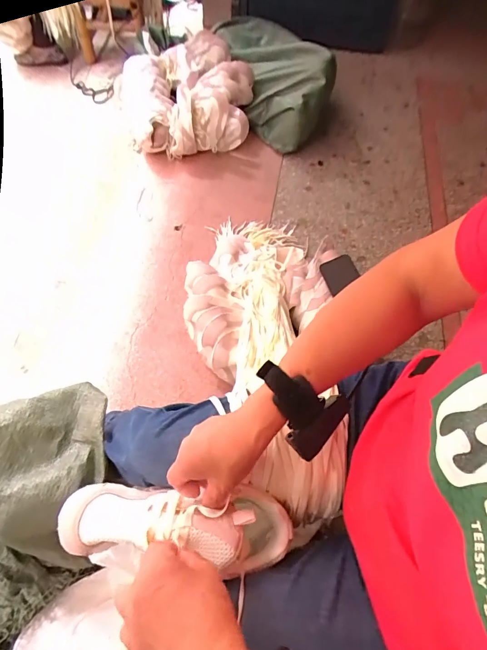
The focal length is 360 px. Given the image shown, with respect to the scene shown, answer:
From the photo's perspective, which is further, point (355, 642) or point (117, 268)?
point (117, 268)

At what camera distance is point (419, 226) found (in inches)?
47.36

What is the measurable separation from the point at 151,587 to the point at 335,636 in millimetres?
190

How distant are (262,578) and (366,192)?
1266 millimetres

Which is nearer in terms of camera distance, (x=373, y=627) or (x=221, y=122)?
(x=373, y=627)

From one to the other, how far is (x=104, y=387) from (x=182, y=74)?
1.197m

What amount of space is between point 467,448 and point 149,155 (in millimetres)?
1355

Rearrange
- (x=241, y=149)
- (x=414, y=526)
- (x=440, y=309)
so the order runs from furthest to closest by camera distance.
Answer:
(x=241, y=149), (x=440, y=309), (x=414, y=526)

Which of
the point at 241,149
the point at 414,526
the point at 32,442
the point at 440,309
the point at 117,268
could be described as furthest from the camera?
the point at 241,149

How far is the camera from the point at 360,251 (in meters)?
1.164

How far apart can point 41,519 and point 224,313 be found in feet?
1.598

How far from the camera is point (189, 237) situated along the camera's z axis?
1156 millimetres

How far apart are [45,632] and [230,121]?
1405 mm

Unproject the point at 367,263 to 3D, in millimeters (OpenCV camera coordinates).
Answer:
(386, -190, 1132)

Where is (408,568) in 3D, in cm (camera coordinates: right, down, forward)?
(12.7, 18.8, 28.1)

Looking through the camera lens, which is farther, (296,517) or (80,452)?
(80,452)

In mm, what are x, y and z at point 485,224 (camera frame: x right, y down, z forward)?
(155, -64, 234)

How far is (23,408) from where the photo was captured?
1.835ft

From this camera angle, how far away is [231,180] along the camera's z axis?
1.306m

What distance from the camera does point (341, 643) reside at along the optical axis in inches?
13.19

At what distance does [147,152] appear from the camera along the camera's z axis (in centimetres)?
128.8

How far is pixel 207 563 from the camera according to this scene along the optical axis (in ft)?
1.027

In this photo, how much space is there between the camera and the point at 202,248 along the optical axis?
3.758ft
